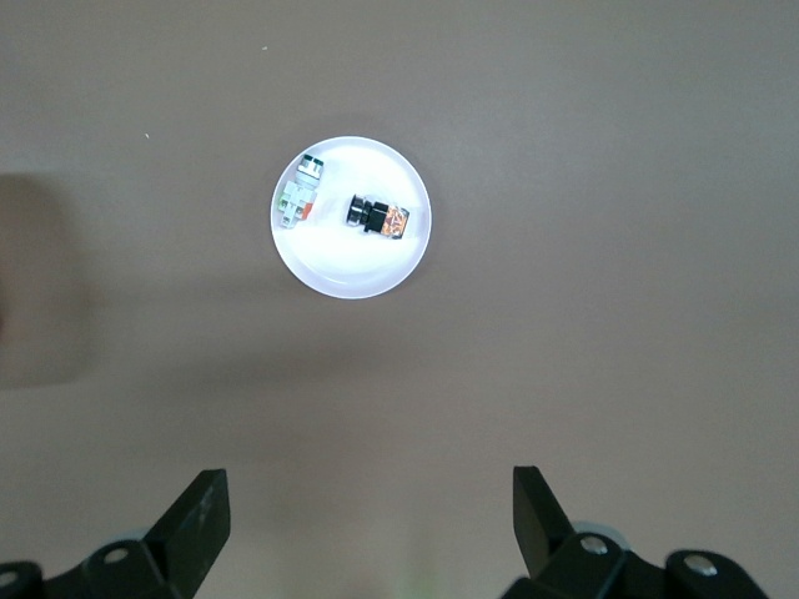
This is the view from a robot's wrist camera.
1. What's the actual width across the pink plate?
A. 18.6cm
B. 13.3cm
A
